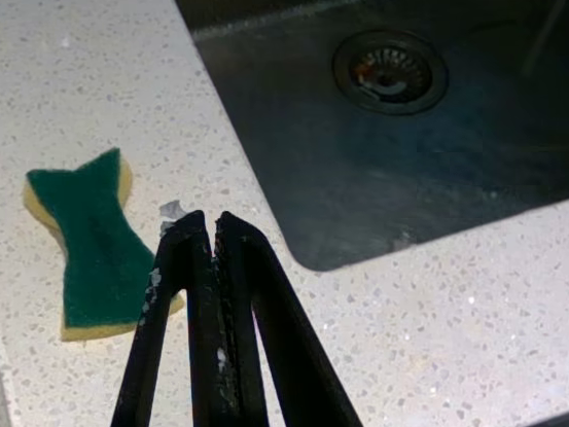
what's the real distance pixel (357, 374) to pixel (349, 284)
1.7 inches
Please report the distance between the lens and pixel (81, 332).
12.1 inches
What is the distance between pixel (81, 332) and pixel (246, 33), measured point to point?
20.2 inches
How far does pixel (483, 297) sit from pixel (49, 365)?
8.2 inches
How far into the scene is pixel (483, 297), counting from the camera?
13.5 inches
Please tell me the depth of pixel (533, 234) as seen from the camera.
14.4 inches
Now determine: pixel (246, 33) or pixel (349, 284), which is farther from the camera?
pixel (246, 33)
